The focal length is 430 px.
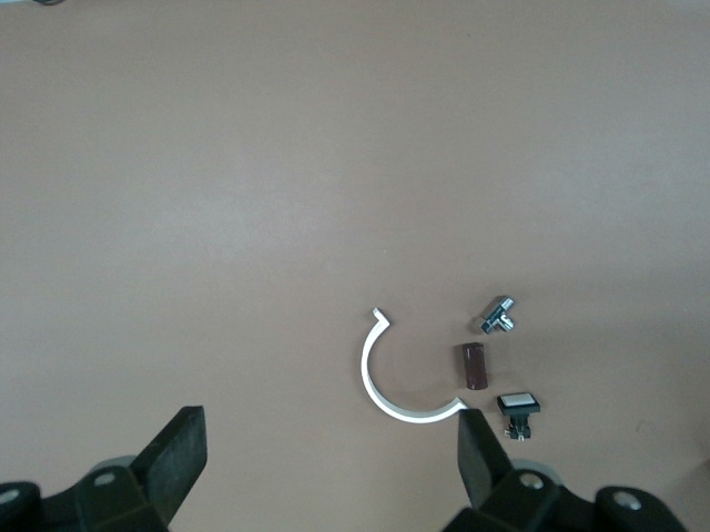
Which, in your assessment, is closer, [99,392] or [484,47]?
[484,47]

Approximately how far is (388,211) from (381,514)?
449 millimetres

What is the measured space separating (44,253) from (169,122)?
0.27 meters

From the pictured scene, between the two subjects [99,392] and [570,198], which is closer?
[570,198]

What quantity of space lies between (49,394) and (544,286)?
0.75 meters

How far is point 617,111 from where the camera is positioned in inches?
23.02

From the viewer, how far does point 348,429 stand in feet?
2.07

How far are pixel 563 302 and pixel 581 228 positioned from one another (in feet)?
0.35

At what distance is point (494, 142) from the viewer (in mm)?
595

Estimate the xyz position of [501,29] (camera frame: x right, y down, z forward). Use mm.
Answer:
(197, -332, 586)

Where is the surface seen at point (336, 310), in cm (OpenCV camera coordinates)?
(-3.1, 5.8, 62.0)

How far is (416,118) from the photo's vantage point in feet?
1.96

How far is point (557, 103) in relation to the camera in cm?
58.8

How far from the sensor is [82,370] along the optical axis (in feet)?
2.12

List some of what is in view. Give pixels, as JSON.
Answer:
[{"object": "white half-ring clip", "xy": [377, 397]}]

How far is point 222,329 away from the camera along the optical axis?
2.068 feet

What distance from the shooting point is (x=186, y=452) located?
0.444 ft

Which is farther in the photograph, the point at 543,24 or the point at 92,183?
the point at 92,183
